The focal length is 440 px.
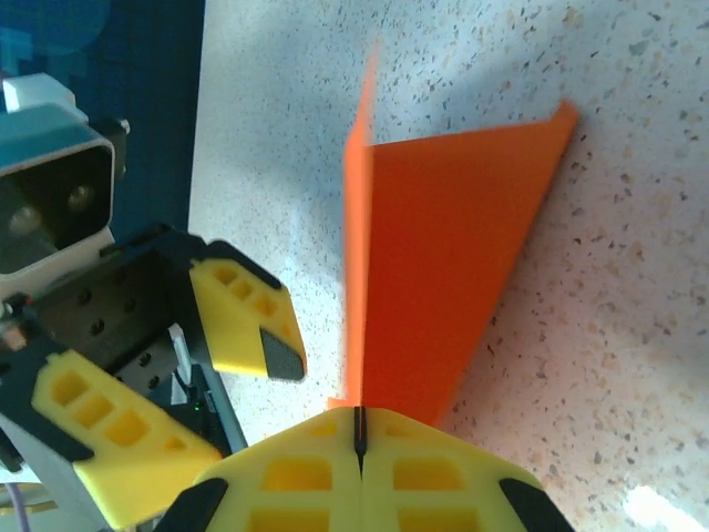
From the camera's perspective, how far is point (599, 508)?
0.117 metres

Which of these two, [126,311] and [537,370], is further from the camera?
[126,311]

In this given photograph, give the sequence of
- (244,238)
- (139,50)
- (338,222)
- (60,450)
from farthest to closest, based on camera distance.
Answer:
(139,50), (244,238), (338,222), (60,450)

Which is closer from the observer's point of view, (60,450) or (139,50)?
(60,450)

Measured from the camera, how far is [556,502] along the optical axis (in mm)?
128

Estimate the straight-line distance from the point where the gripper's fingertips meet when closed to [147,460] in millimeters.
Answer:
72

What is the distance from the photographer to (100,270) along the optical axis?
0.561ft

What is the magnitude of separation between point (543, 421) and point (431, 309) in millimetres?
51

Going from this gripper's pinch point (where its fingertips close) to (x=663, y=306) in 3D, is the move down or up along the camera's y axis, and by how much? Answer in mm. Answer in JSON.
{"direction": "up", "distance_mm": 26}

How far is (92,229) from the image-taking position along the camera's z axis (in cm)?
16.5

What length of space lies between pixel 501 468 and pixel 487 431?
9.5cm

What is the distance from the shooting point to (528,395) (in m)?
0.137

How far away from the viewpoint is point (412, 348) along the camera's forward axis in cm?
16.1

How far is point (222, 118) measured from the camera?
1.659 ft

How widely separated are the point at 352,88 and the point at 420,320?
0.145 metres

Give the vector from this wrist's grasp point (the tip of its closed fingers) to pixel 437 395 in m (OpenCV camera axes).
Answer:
(0.029, 0.012, 0.069)

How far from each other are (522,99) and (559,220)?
43mm

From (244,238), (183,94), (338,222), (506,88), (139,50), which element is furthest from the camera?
(183,94)

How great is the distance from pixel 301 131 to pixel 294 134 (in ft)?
0.047

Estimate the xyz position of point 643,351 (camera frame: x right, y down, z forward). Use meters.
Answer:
(0.072, 0.020, 0.108)

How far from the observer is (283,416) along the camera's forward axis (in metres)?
0.325

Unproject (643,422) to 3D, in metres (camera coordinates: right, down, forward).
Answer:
(0.072, 0.038, 0.108)

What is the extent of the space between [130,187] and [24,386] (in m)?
0.649

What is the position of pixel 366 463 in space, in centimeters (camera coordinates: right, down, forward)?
(0.2, 3.0, 6.6)

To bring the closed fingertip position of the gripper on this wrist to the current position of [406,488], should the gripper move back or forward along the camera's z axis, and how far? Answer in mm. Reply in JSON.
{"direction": "back", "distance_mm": 24}

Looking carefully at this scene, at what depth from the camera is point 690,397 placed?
0.325 feet

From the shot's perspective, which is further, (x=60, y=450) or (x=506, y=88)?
(x=506, y=88)
